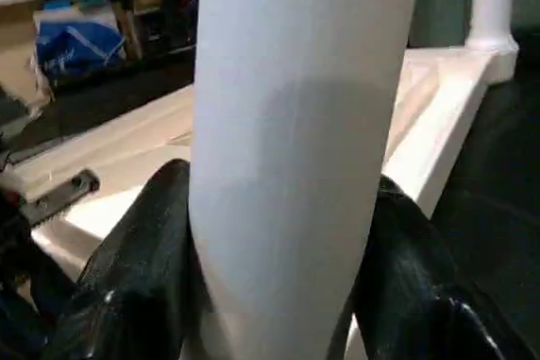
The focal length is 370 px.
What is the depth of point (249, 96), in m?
0.062
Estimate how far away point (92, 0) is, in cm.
135.0
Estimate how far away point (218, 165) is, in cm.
6.9
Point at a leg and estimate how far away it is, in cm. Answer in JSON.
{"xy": [303, 127], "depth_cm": 6.1}
